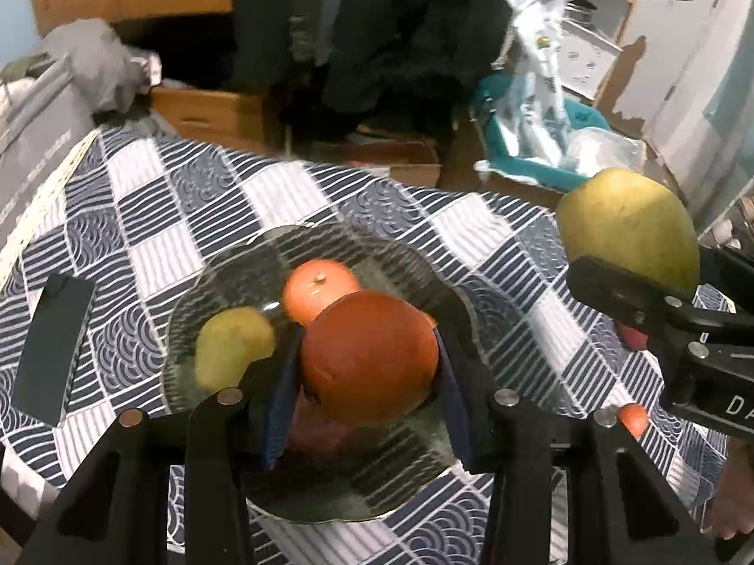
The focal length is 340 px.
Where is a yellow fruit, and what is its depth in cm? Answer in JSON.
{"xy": [621, 219], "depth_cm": 10.6}
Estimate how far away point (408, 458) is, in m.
0.232
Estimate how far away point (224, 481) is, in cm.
4.8
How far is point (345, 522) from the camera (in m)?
0.192
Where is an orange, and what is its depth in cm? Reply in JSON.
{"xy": [316, 283], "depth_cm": 26.5}
